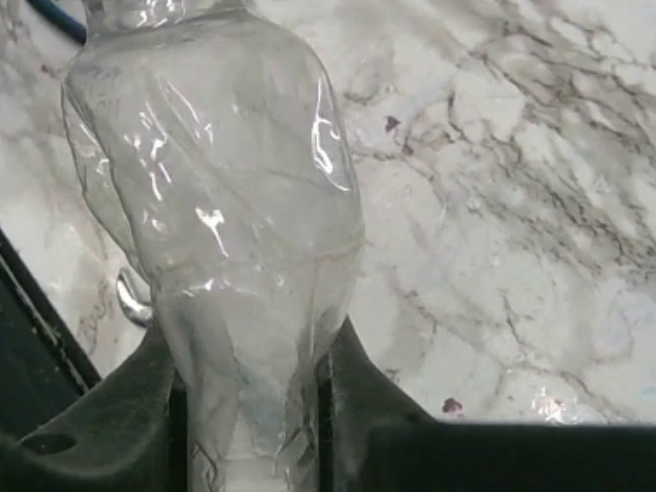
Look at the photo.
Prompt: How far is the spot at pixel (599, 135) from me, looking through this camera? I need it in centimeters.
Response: Approximately 36 centimeters.

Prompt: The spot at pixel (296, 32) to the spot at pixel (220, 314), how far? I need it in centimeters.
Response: Approximately 32 centimeters.

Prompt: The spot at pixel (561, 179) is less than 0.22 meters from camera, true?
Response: No.

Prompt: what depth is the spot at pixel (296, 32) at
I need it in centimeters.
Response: Approximately 38 centimeters.

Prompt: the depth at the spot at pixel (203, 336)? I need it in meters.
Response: Approximately 0.09 meters.

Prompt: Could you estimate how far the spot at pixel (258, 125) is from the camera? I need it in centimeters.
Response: Approximately 9 centimeters.

